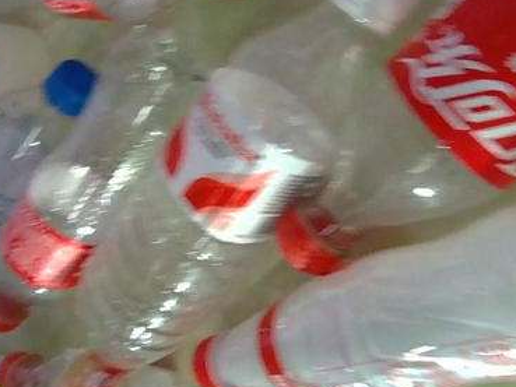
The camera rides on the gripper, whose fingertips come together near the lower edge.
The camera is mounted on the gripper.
Q1. In this image, is the red-printed bottle at pixel [502, 63] less than 2 in from the tips of the fingers?
A1. No.

